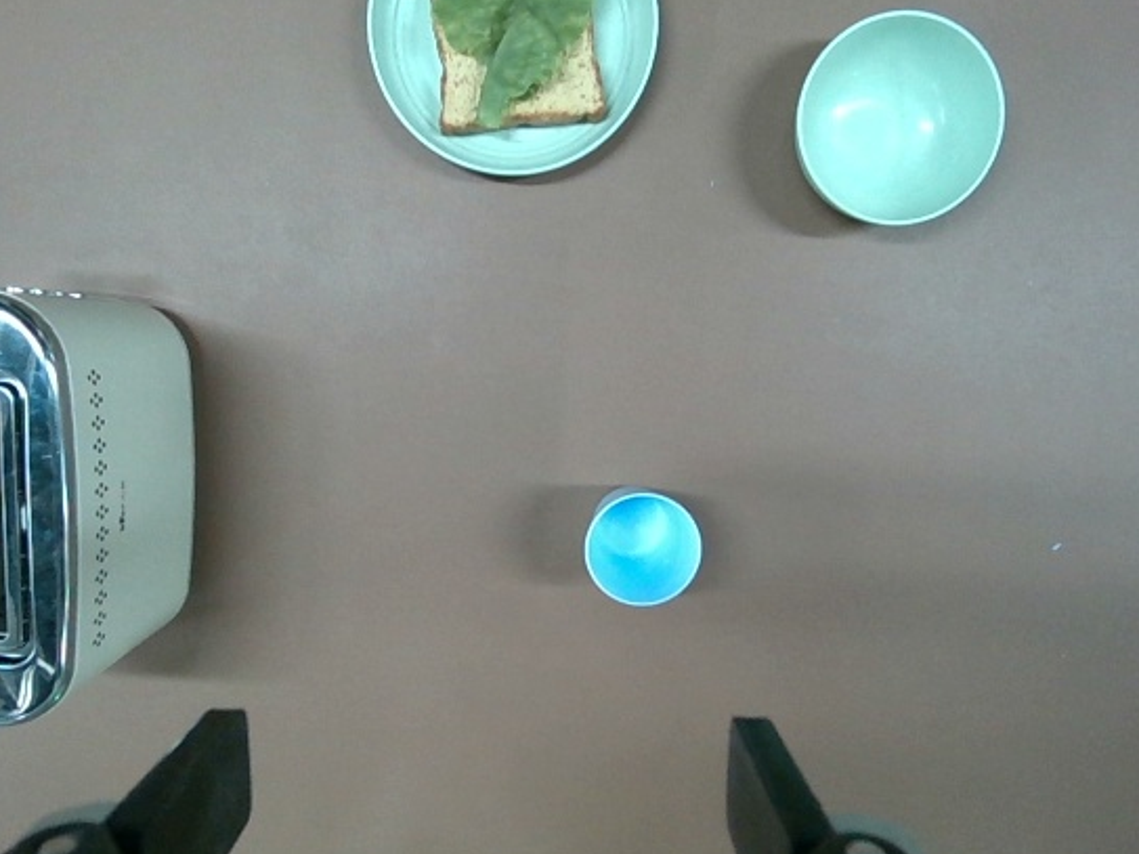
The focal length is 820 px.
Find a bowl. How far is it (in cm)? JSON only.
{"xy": [900, 110], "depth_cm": 56.7}
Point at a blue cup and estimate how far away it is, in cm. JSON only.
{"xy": [645, 540], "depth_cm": 60.5}
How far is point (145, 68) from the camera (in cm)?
58.3
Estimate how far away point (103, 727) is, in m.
0.653
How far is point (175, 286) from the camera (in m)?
0.604
